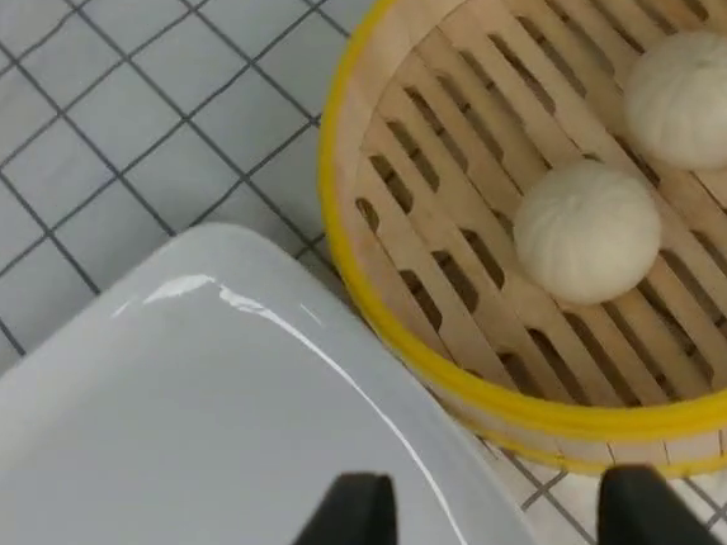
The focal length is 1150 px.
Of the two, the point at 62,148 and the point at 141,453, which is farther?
the point at 62,148

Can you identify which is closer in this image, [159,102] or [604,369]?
[604,369]

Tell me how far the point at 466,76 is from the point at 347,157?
0.070 meters

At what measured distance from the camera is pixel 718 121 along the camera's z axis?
40.3 cm

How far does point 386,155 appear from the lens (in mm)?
478

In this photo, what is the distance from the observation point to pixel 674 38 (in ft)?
1.402

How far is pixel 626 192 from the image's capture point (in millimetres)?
418

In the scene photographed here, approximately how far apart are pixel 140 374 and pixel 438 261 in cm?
14.0

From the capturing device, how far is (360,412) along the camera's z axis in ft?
1.511

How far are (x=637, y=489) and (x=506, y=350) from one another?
12.65 inches

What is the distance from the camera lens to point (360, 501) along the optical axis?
4.24 inches

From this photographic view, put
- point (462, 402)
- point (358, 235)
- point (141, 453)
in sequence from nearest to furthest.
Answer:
point (462, 402)
point (358, 235)
point (141, 453)

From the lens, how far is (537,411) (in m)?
0.383

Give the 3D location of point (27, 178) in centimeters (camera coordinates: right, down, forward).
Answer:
(-16.5, -4.7, 58.1)

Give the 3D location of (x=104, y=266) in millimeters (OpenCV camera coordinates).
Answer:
(-119, -3, 543)

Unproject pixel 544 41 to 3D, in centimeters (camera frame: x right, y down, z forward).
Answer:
(8.0, -10.2, 50.1)

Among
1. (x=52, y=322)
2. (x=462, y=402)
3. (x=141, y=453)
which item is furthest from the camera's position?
(x=52, y=322)

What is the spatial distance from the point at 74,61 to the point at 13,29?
0.050 metres

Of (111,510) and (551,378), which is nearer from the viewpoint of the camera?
(551,378)

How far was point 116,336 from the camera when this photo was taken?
0.500 meters

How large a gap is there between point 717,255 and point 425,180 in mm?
122

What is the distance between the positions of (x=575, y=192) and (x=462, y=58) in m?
0.107

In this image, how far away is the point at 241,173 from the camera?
1.780ft
